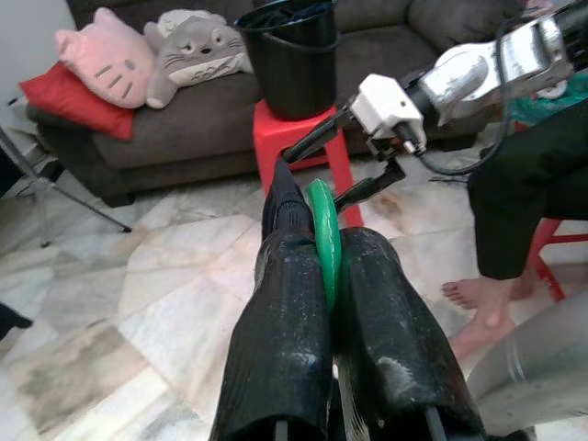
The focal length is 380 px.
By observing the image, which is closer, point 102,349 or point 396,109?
point 396,109

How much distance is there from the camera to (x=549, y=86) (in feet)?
1.21

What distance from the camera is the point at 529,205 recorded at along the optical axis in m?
0.70

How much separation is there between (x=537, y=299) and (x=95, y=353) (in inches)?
51.13

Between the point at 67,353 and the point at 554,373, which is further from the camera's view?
the point at 67,353

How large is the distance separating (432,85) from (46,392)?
1.29 metres

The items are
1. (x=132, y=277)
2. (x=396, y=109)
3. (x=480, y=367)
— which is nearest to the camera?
(x=396, y=109)

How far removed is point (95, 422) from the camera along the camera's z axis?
3.239 ft

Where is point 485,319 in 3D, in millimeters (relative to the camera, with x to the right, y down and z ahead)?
(426, 228, 839)

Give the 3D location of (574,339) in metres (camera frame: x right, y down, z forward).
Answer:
(0.241, 0.105, 0.322)

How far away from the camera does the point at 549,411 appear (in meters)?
0.38

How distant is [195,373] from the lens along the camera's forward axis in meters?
1.03

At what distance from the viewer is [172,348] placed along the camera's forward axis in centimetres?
109.9

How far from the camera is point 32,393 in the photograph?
1.08 metres

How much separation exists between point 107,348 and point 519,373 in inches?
44.92

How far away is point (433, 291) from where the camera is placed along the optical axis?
111.0 cm

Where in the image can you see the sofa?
(185, 120)

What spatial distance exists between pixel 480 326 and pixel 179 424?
77.5 cm
